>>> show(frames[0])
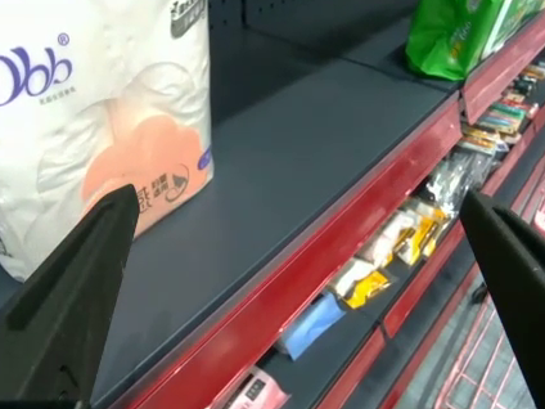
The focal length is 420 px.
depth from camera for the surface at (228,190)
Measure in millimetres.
336 mm
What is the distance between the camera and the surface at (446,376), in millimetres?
1156 mm
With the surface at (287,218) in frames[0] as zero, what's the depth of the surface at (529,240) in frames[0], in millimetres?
-209 mm
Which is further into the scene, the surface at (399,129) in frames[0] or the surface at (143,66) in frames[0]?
the surface at (399,129) in frames[0]
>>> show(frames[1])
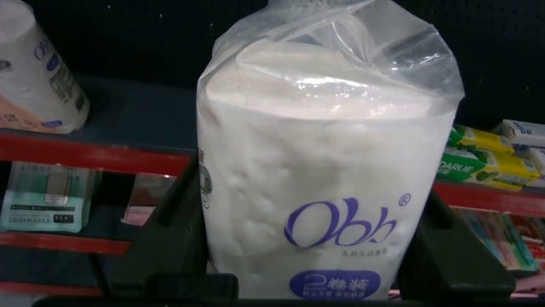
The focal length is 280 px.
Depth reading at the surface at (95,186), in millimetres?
730 mm
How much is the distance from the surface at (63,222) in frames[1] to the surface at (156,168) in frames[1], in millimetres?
419 mm
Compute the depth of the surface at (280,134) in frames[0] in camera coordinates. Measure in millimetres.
395 mm
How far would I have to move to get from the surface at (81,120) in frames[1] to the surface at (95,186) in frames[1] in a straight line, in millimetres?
408 mm
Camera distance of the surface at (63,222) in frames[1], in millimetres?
642 mm
